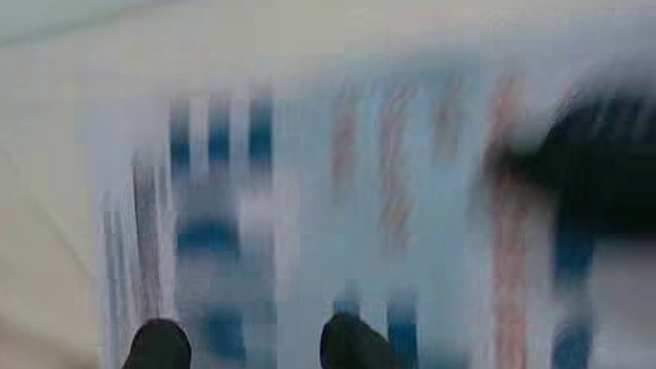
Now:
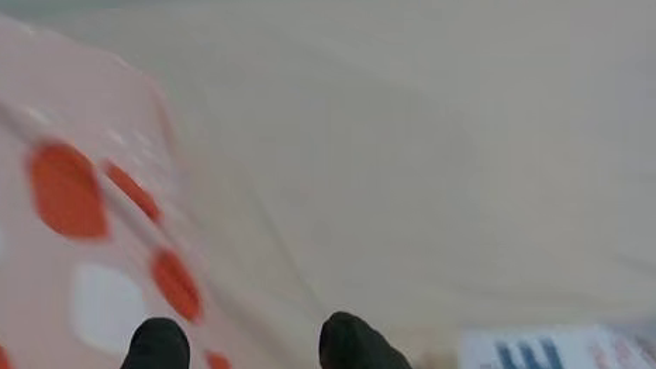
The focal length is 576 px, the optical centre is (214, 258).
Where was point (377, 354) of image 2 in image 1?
on the gripper
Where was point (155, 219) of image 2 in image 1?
out of view
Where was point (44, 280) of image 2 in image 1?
out of view
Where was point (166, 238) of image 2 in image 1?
out of view
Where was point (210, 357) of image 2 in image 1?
out of view
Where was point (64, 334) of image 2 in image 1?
out of view
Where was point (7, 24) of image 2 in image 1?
out of view
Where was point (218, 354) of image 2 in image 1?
out of view
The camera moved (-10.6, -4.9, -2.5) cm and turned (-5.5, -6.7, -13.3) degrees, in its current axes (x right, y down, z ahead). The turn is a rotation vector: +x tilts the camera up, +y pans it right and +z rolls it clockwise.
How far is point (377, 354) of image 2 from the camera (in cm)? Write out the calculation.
In image 1: it moves with the camera, so can't triangulate
Estimated depth ≈ 8.9 cm
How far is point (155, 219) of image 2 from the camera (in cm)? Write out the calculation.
In image 1: out of view, so can't triangulate
Estimated depth ≈ 36.8 cm
